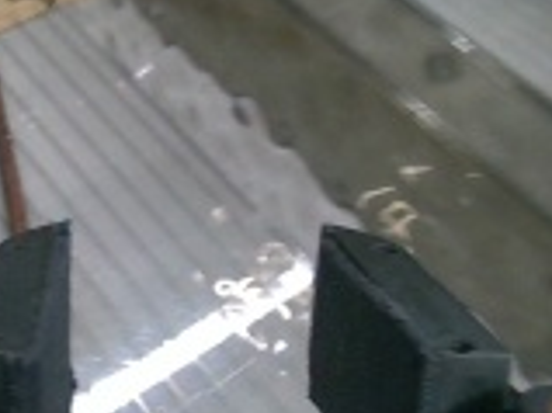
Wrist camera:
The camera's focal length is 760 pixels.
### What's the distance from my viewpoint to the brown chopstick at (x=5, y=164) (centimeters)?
23.3 centimeters

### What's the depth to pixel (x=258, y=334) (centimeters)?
22.0 centimeters

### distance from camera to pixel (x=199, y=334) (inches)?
8.5 inches

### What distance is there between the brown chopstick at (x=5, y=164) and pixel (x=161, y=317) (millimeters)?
73 millimeters

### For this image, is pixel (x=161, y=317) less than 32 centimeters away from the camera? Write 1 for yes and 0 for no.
1

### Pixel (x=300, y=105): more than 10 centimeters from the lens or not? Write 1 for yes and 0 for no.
1

